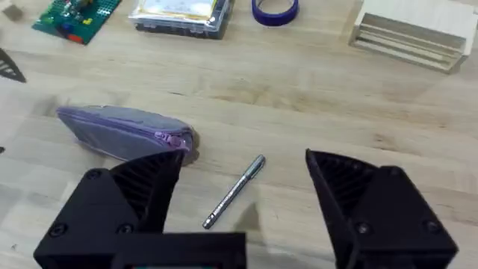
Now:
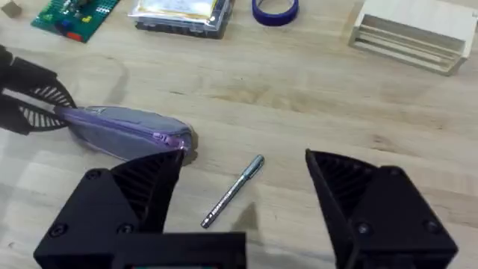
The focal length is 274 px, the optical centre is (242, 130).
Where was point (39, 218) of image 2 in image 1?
[41, 220]
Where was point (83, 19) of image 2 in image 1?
[84, 22]
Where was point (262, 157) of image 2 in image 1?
[263, 157]
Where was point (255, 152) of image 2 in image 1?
[256, 152]
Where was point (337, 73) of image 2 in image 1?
[337, 72]
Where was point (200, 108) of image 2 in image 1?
[201, 109]
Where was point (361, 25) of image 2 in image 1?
[362, 23]
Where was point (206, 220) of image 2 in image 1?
[208, 220]
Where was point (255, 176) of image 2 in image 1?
[256, 176]
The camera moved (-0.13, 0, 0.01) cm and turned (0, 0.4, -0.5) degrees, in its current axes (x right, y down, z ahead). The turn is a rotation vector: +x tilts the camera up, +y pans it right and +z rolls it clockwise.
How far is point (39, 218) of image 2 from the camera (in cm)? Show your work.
Match in image 1: (41, 220)
Lens distortion: small
With the camera's turn undone = (41, 220) rotated by (0, -0.4, 0.5) degrees = (37, 219)
Parallax in x = 37 − 39 = -2 px, too small to triangulate
Depth ≈ 44.3 cm
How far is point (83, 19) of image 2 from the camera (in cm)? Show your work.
Match in image 1: (84, 22)
Lens distortion: small
With the camera's turn undone = (84, 22) rotated by (0, -0.4, 0.5) degrees = (82, 20)
Parallax in x = 82 − 83 = -1 px, too small to triangulate
Depth ≈ 61.2 cm
